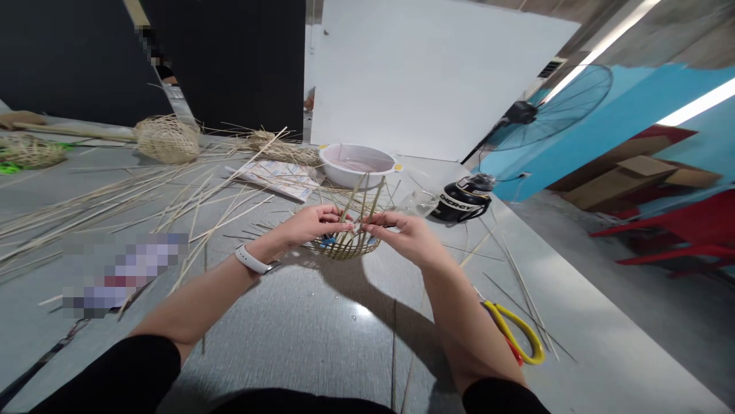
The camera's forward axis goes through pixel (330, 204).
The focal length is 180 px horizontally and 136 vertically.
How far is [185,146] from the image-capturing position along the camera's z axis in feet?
1.886

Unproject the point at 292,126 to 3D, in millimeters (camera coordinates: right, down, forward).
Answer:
(-163, -438, 763)

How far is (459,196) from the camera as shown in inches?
19.38

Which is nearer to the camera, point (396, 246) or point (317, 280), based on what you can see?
point (396, 246)

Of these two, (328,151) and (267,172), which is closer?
(267,172)

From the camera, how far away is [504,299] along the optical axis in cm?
38.9

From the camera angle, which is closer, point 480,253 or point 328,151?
point 480,253

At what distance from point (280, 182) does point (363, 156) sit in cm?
34.6

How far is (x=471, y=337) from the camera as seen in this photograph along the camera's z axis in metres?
0.224

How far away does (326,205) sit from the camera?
302 mm

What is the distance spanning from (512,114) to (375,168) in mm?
1701

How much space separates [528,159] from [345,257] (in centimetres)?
266.6

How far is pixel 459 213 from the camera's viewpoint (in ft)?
1.786

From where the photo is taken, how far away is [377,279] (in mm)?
376

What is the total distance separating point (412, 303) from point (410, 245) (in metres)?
0.222

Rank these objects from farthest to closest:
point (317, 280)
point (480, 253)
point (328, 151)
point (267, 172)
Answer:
1. point (328, 151)
2. point (267, 172)
3. point (480, 253)
4. point (317, 280)

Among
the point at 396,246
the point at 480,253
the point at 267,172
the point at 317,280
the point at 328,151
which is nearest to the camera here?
the point at 396,246

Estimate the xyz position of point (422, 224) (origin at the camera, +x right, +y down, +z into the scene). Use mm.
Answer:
(122, 34, 239)

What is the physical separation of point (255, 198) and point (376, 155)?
1.535ft

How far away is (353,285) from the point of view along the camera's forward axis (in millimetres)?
359

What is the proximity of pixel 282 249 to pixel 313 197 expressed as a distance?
32.2 centimetres

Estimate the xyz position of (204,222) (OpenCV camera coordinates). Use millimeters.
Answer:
(-308, 56, 436)

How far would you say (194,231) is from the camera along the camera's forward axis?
0.412m
